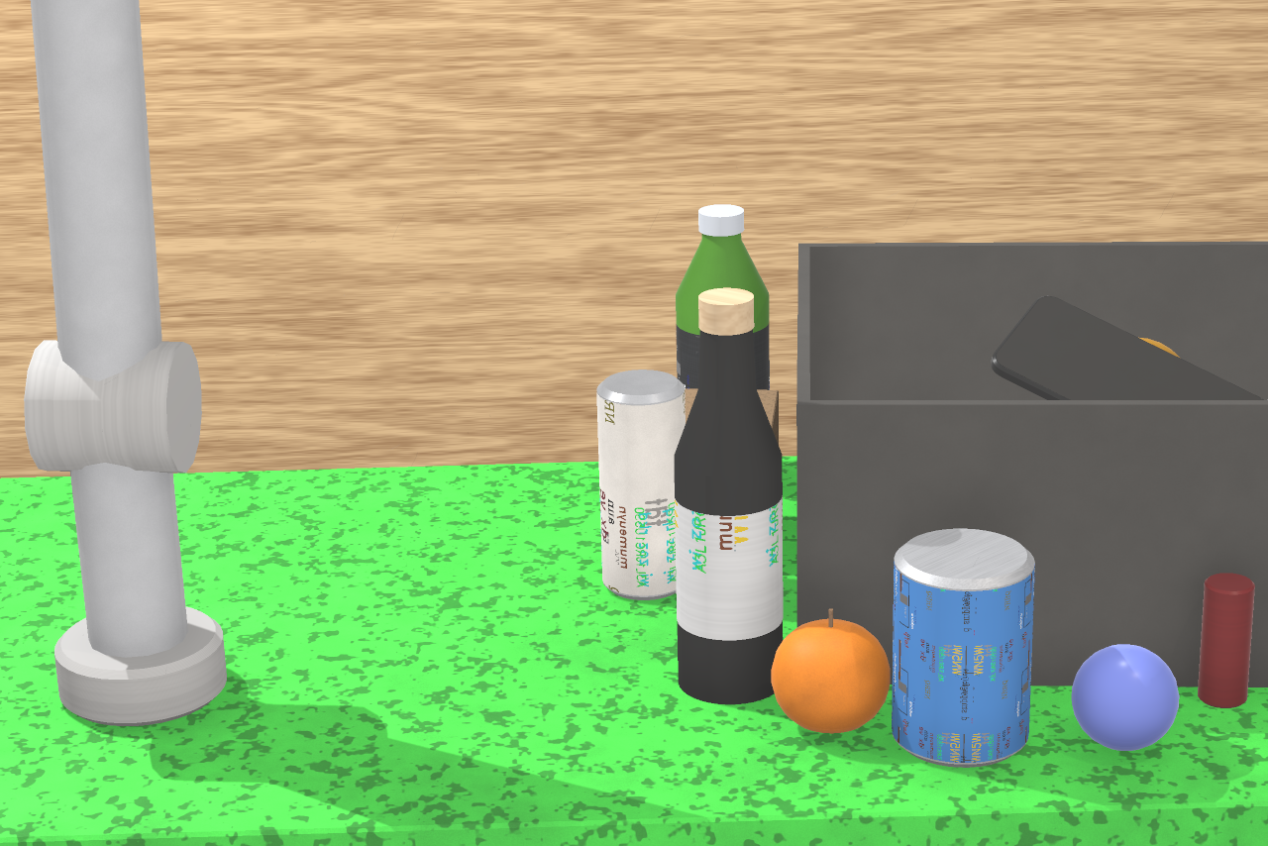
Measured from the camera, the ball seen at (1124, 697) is 1.35 metres away.
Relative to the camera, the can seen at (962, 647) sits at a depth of 1.34 metres.
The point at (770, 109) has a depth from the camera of 2.01 metres.
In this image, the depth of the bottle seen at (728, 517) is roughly 1.40 metres.
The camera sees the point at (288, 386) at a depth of 2.08 metres.
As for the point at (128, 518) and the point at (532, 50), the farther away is the point at (532, 50).
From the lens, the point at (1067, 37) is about 1.99 metres away.
